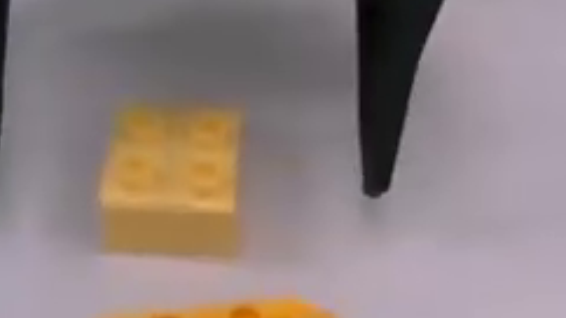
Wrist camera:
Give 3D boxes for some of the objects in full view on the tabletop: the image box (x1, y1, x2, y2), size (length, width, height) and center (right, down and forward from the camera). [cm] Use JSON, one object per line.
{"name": "yellow toy brick", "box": [98, 105, 241, 257], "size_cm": [3.3, 3.2, 2.1], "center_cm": [-2.8, 0.7, 23.5]}

